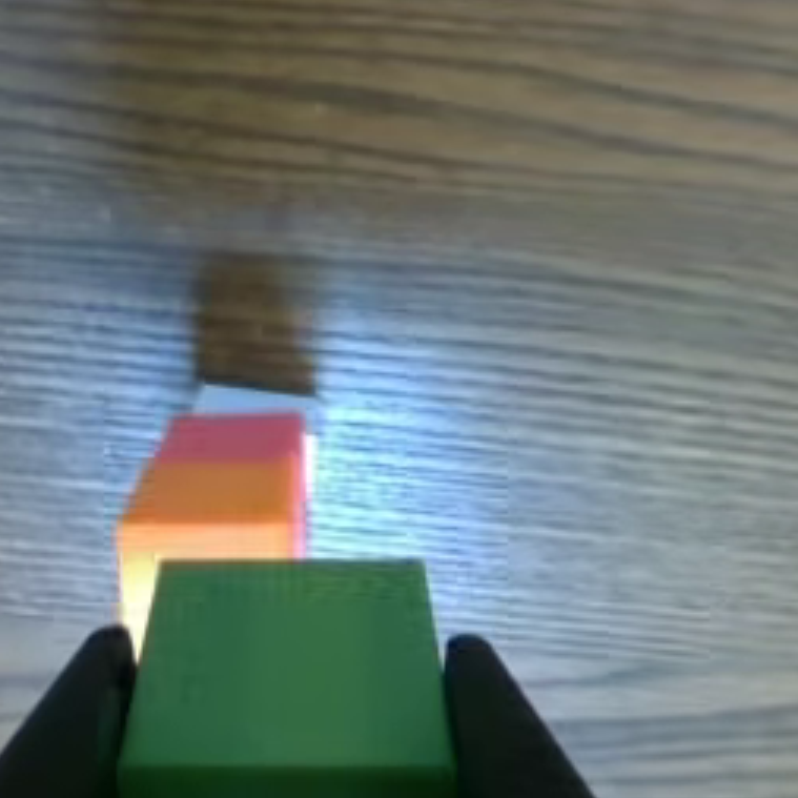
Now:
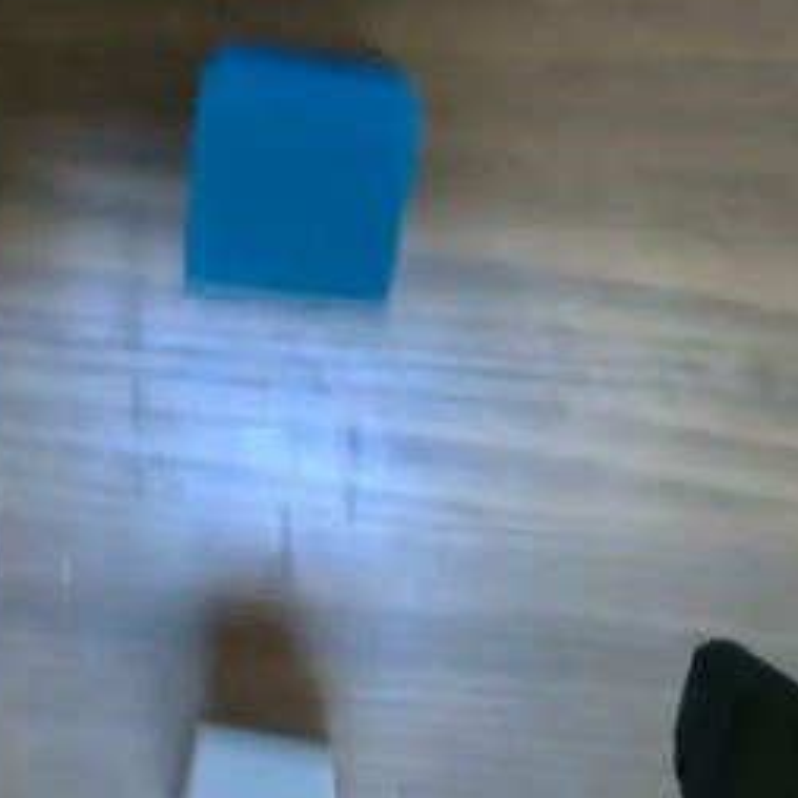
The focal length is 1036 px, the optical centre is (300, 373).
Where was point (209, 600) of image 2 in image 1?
[214, 261]
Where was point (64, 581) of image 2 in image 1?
[104, 237]
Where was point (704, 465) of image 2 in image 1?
[620, 121]
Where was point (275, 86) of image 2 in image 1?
out of view
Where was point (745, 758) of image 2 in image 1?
on the gripper
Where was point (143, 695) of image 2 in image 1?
[167, 349]
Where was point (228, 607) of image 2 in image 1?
[237, 260]
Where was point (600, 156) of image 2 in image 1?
out of view
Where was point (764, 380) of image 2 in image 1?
[661, 42]
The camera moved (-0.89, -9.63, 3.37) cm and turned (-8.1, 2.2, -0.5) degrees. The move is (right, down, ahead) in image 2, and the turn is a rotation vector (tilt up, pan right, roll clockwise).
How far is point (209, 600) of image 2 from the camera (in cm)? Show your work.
Same point in image 1: (214, 261)
Lens distortion: small
Corrected for the turn = (214, 261) rotated by (8.1, -2.2, 0.5) degrees = (173, 108)
Parallax in y = 108 - 600 = -492 px
Pixels from centre = 108 - 373 = -265 px
Depth = (focal length × move down - pixels from centre × move ahead) / parallax = (1036 × (-9.63) - (-265) × 3.37) / (-492) = (-9976.68 - (-893.05)) / (-492) = -9083.63 / (-492) = 18.5 cm
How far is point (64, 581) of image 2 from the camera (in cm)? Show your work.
Same point in image 1: (104, 237)
Lens distortion: small
Corrected for the turn = (104, 237) rotated by (8.1, -2.2, 0.5) degrees = (58, 80)
Parallax in y = 80 - 581 = -501 px
Pixels from centre = 80 - 373 = -293 px
Depth = (focal length × move down - pixels from centre × move ahead) / parallax = (1036 × (-9.63) - (-293) × 3.37) / (-501) = (-9976.68 - (-987.41)) / (-501) = -8989.27 / (-501) = 17.9 cm
